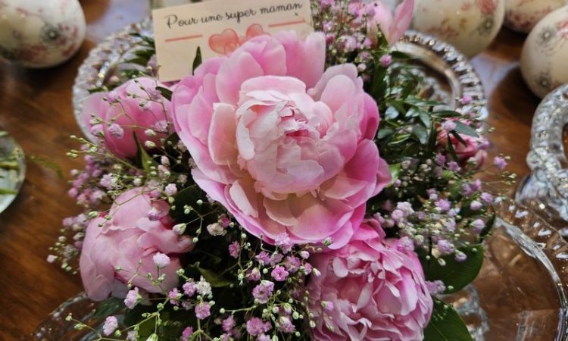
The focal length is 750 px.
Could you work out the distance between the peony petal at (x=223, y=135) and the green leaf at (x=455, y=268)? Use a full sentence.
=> The 3D distance between the peony petal at (x=223, y=135) and the green leaf at (x=455, y=268) comes to 153 mm.
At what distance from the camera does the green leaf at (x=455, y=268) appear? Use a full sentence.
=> The green leaf at (x=455, y=268) lies at roughly 421 mm from the camera.
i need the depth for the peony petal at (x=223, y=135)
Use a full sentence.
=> The estimated depth of the peony petal at (x=223, y=135) from the camera is 375 mm.
